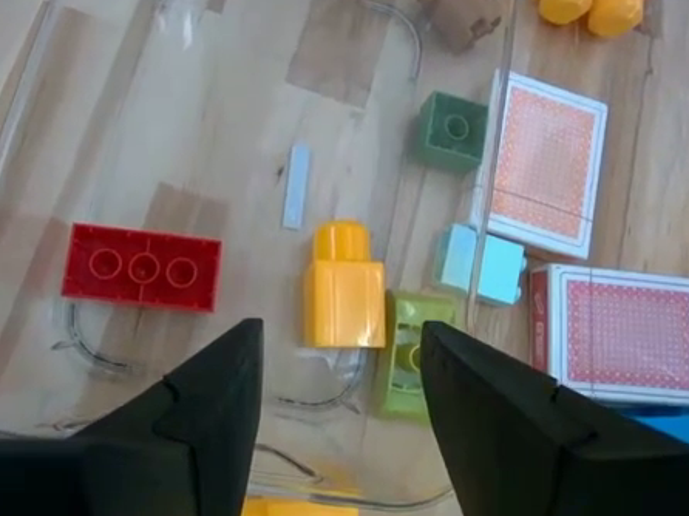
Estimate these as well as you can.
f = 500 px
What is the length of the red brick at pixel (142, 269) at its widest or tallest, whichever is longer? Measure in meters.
It's 0.064 m long.
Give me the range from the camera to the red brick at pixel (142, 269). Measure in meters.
The depth is 0.216 m.
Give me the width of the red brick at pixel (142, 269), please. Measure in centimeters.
3.3 cm wide.
